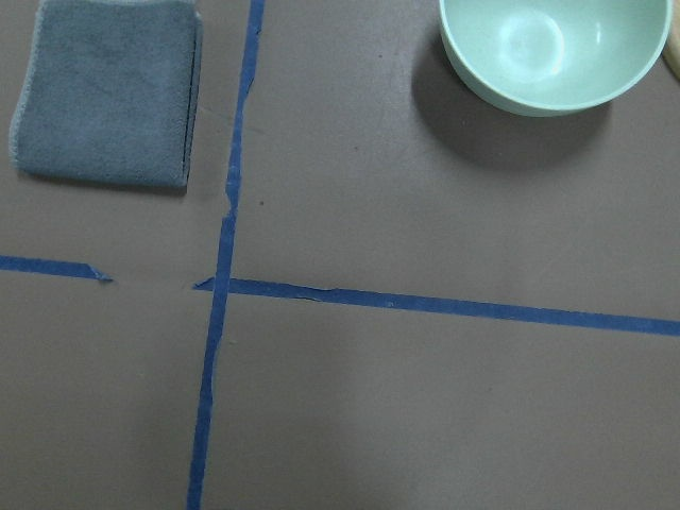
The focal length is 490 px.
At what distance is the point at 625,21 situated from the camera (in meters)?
0.307

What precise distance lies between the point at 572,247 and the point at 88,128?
330 mm

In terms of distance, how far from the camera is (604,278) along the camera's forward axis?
326mm

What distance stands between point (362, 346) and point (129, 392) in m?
0.157

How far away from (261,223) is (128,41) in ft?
0.498

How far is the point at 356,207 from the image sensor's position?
33.1cm

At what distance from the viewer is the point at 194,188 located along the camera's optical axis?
1.093 ft

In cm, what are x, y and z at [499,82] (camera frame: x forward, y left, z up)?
(32.8, -10.6, 11.4)

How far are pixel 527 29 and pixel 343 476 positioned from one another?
0.323m

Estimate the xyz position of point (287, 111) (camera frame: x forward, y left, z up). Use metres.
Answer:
(0.336, 0.037, 0.097)

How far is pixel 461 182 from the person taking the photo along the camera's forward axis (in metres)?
0.331

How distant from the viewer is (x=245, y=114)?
336 mm

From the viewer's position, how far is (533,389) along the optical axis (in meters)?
0.322

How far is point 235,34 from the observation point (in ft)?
1.117

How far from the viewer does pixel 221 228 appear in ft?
1.085

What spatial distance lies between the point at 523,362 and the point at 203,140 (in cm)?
26.1

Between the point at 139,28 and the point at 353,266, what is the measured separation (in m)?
0.214

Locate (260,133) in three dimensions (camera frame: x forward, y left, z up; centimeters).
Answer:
(33.5, 5.5, 8.2)
